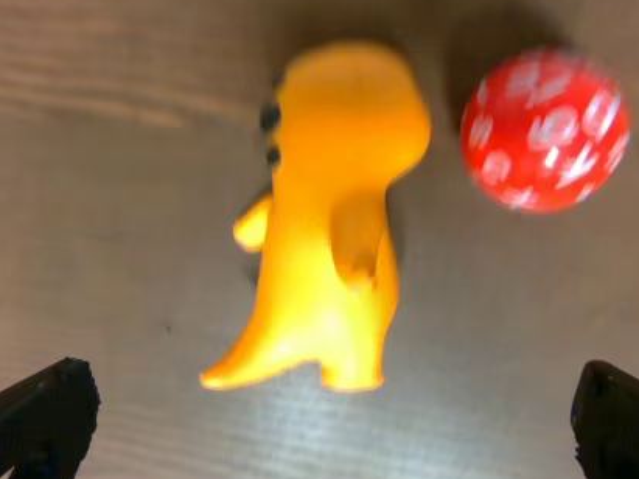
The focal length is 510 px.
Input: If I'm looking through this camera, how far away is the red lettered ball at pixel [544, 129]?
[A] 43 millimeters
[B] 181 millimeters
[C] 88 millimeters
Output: [B]
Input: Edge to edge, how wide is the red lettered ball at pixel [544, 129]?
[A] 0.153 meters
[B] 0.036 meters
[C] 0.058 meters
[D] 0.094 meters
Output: [C]
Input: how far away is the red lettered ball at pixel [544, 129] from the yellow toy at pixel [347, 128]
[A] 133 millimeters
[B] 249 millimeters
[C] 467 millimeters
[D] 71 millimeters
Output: [D]
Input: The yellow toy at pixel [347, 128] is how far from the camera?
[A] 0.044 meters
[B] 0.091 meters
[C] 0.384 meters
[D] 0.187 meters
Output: [D]
